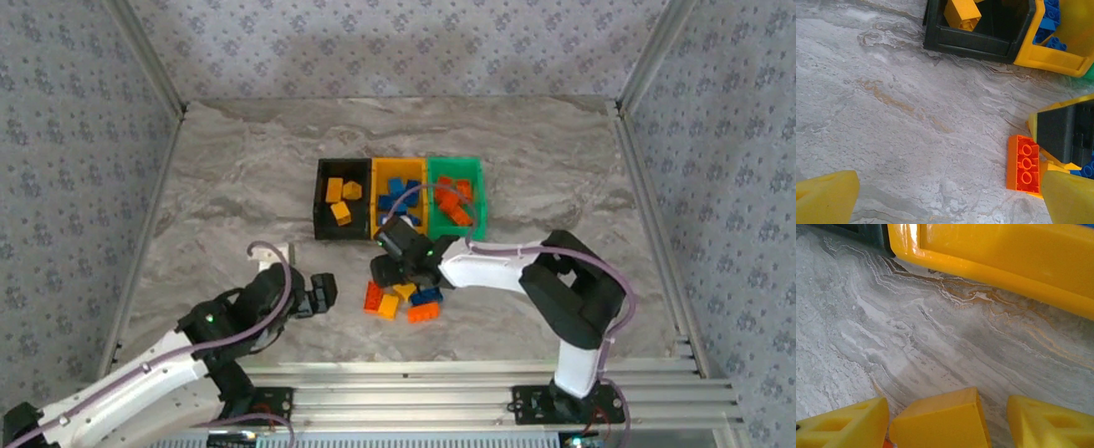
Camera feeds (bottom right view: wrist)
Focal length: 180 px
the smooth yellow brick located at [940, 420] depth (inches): 3
